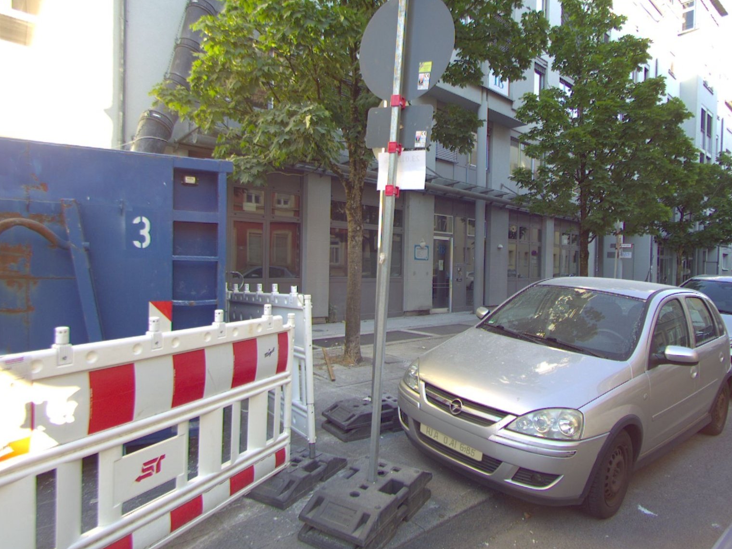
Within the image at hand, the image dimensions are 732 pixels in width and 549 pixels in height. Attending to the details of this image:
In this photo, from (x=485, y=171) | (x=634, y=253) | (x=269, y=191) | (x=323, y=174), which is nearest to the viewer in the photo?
(x=269, y=191)

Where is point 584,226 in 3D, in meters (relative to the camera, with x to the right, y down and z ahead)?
(5.00, -1.06, 10.81)

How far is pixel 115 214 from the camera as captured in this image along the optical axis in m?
3.17

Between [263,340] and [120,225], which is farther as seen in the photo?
[263,340]

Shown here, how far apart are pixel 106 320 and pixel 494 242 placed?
14350 mm

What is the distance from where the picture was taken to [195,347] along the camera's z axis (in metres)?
7.67

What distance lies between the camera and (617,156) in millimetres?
11785

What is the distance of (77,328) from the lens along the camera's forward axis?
307 cm

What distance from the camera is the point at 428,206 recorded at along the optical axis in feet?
45.3

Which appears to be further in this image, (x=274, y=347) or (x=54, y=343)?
(x=274, y=347)

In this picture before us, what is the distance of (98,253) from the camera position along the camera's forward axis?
3130 mm

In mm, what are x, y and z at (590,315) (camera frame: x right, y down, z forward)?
(1818, 318, 3831)

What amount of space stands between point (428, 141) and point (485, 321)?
212 centimetres

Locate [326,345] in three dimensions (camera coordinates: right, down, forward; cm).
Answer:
(-68, 117, 821)

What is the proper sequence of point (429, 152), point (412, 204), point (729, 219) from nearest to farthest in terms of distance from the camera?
point (429, 152) < point (412, 204) < point (729, 219)

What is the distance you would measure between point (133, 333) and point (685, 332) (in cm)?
431

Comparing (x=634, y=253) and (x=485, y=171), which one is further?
(x=634, y=253)

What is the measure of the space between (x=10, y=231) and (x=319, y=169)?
8.24m

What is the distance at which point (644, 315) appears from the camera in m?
3.64

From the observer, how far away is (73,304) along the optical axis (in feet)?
10.0

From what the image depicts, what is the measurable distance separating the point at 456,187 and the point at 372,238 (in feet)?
9.93

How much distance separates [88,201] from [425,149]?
215 cm

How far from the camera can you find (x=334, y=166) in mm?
6587
